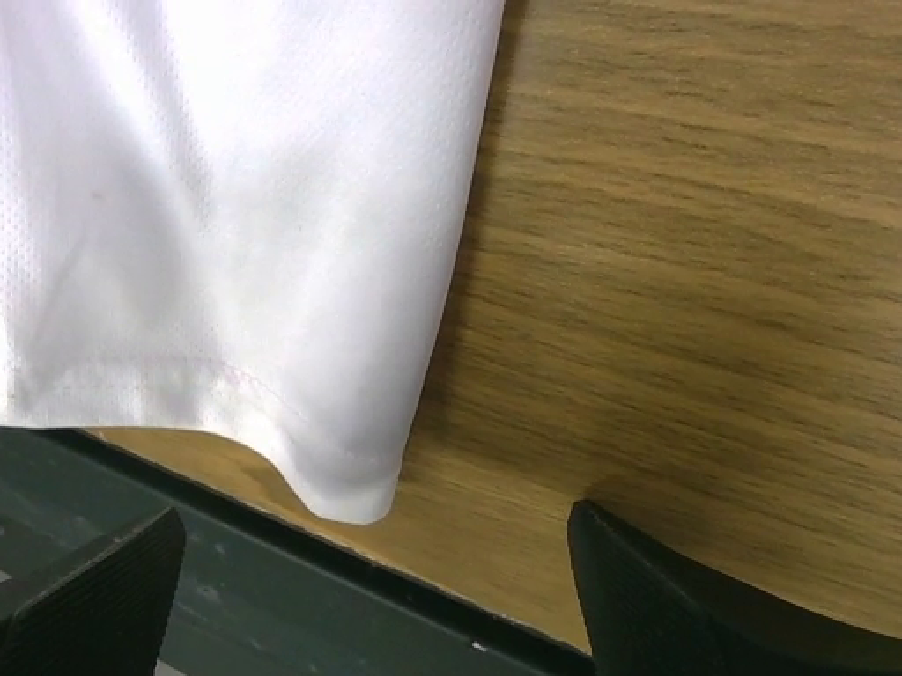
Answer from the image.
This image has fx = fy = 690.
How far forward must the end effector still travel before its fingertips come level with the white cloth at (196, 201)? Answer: The white cloth at (196, 201): 46 mm.
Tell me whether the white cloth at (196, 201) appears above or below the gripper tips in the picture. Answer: The white cloth at (196, 201) appears above the gripper tips in the picture.
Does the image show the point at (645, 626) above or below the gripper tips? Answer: In the image, the point at (645, 626) is below the gripper tips.
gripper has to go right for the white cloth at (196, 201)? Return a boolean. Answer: false
